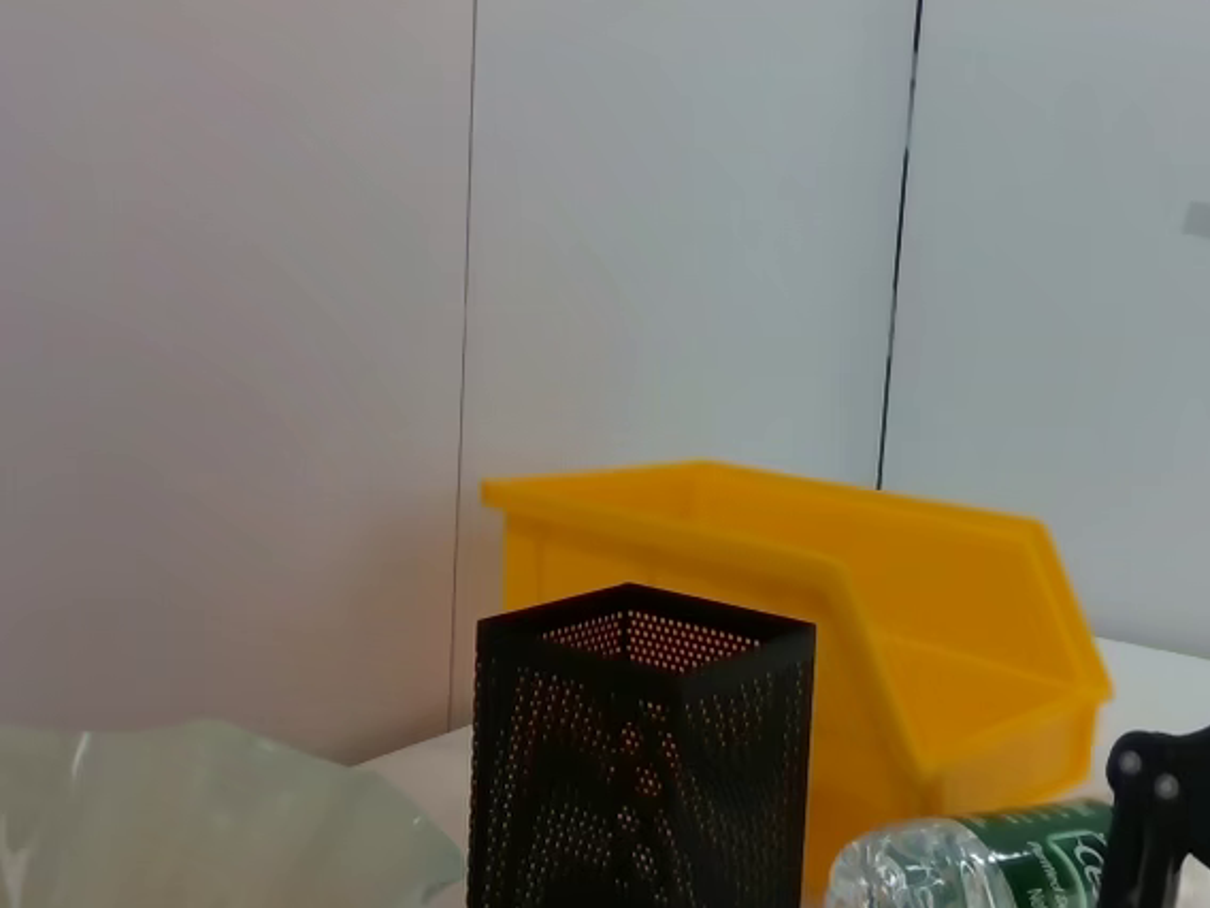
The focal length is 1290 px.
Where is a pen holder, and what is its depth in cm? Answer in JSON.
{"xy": [642, 715], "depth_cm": 32.7}
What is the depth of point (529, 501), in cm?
51.2
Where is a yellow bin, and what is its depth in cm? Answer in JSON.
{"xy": [963, 685], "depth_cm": 52.6}
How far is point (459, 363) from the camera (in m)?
0.577
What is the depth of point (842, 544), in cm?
56.4
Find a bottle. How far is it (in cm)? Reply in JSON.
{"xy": [1006, 881], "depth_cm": 34.1}
